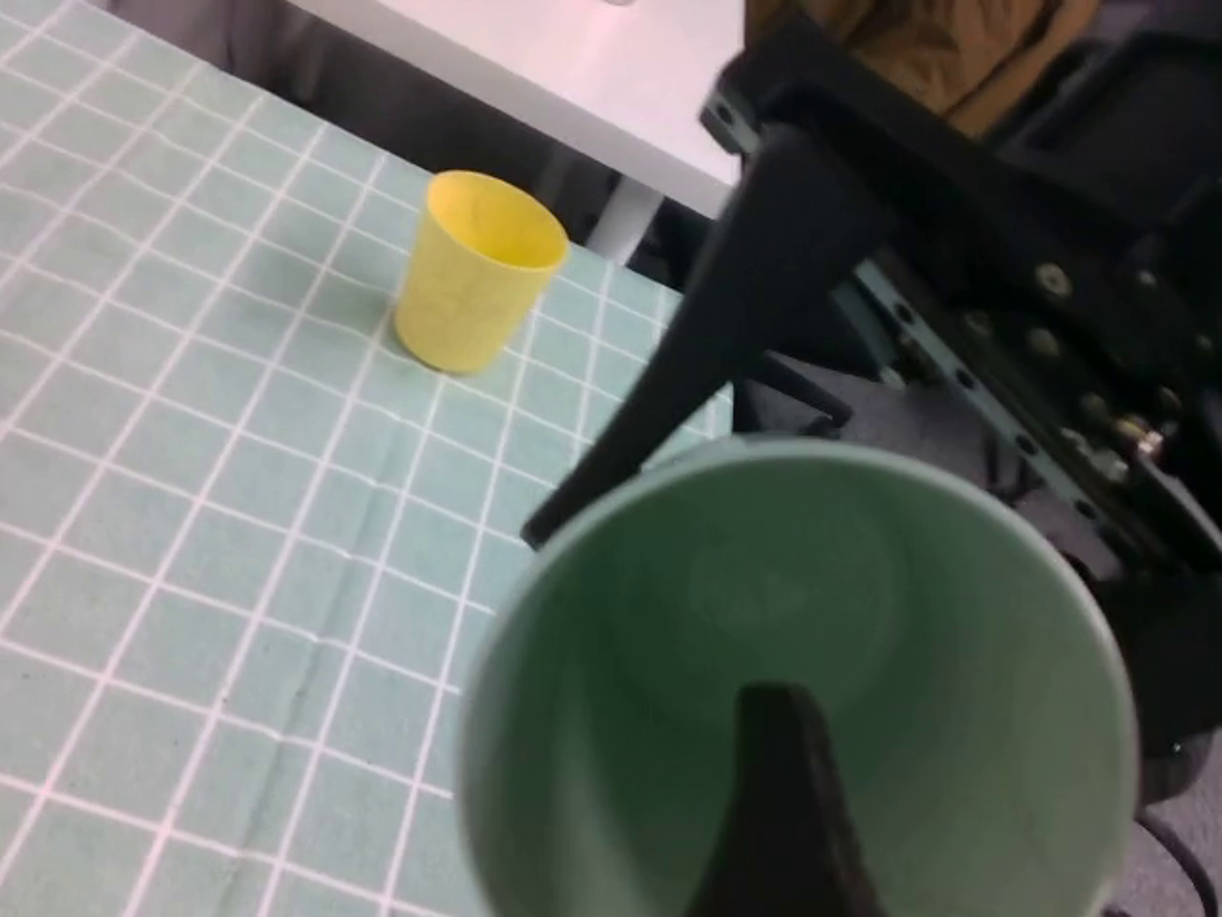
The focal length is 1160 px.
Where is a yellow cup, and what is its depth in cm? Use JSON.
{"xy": [461, 258], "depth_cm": 55.2}
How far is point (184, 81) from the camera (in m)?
0.688
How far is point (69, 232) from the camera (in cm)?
55.8
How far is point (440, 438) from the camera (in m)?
0.576
